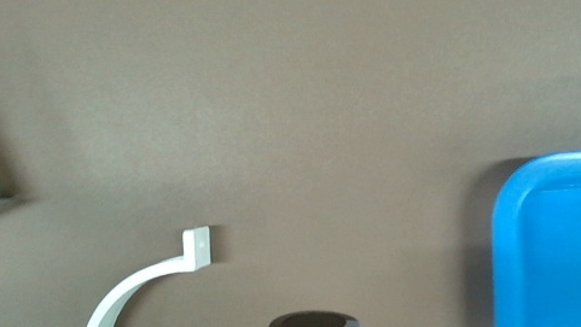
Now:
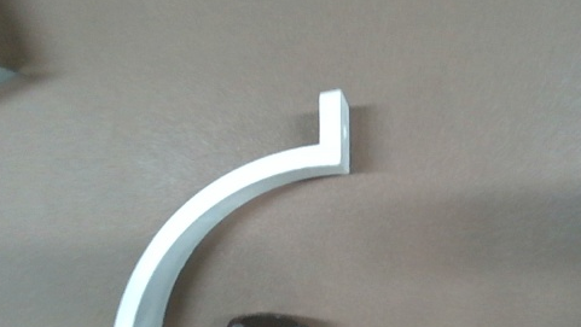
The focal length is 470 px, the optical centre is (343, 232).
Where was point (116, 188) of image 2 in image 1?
[78, 268]
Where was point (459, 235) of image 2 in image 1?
[277, 297]
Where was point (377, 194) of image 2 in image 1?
[229, 274]
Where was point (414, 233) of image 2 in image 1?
[252, 295]
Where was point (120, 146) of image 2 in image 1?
[78, 243]
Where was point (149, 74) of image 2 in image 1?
[92, 201]
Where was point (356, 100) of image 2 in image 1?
[215, 220]
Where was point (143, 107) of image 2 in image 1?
[90, 221]
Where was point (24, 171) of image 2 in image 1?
[21, 257]
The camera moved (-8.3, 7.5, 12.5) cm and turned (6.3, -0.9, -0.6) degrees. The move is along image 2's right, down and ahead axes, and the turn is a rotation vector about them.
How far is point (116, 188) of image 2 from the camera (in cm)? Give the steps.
Same point in image 1: (78, 268)
Lens distortion: small
With the camera's turn undone = (78, 268) rotated by (-6.3, 0.9, 0.6) degrees = (83, 317)
Shift in y = 317 - 188 = 129 px
Pixels from centre = 317 - 232 = 85 px
Depth = (focal length * move down - pixels from centre * move ahead) / shift = (470 * 7.5 - 85 * 12.5) / 129 = (3525 - 1062.5) / 129 = 2462.5 / 129 = 19.1 cm
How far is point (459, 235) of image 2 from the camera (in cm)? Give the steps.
Same point in image 1: (277, 297)
Lens distortion: small
With the camera's turn undone = (277, 297) rotated by (-6.3, 0.9, 0.6) degrees = (282, 350)
Shift in x = 282 - 459 = -177 px
Pixels from centre = 282 - 343 = -61 px
Depth = (focal length * move right - pixels from centre * move ahead) / shift = (470 * (-8.3) - (-61) * 12.5) / (-177) = (-3901 - (-762.5)) / (-177) = -3138.5 / (-177) = 17.7 cm
